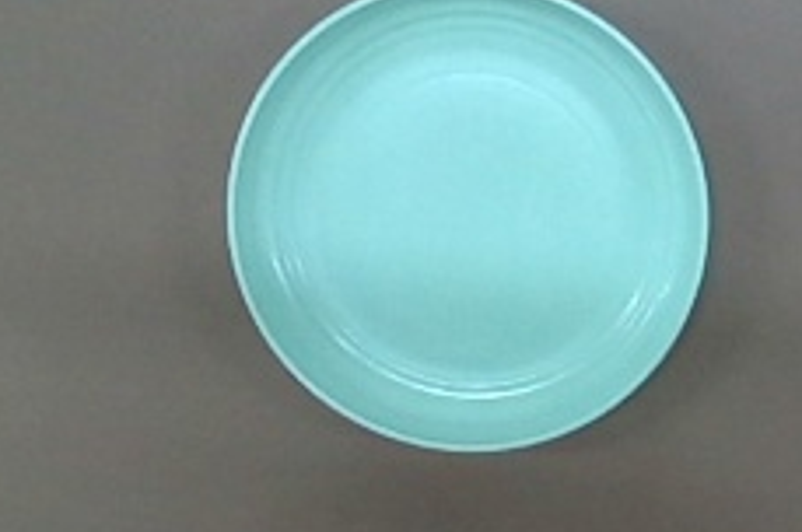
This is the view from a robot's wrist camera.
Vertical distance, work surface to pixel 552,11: 1.9 centimetres
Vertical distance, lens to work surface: 57.7 centimetres
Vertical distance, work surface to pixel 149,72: 0.0 centimetres
